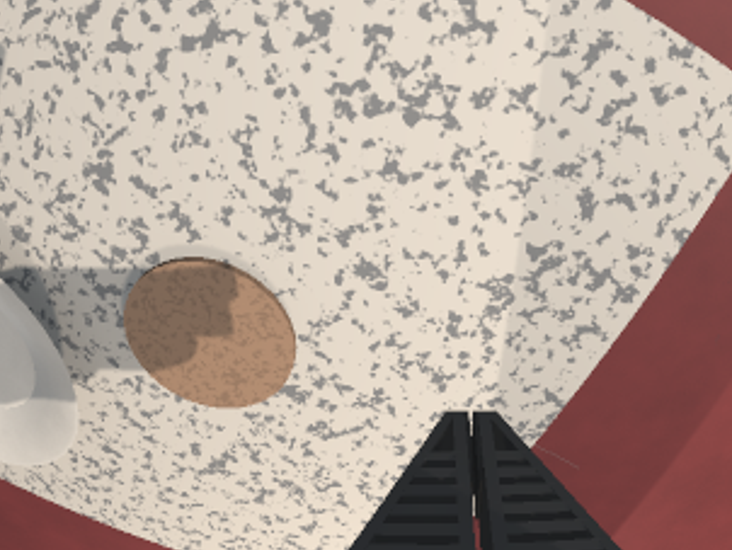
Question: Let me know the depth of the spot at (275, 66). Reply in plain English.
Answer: Depth: 20.7 centimeters.

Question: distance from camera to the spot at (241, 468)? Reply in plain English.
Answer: It's 32.3 centimeters away.

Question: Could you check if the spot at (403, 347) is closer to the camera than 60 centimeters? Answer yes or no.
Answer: yes

